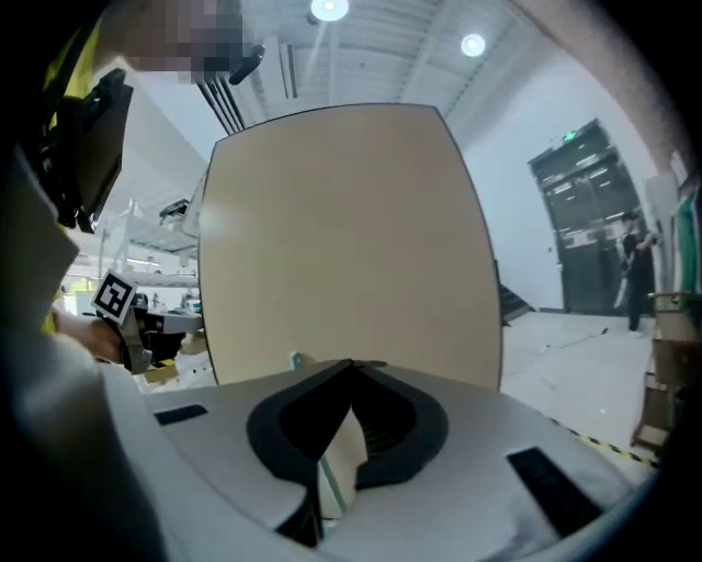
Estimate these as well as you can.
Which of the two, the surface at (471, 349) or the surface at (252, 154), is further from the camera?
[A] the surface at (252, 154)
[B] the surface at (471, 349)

A

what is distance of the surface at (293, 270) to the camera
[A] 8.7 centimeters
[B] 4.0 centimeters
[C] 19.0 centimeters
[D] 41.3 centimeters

D

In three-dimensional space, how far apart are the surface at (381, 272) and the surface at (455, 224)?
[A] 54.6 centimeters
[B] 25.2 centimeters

B

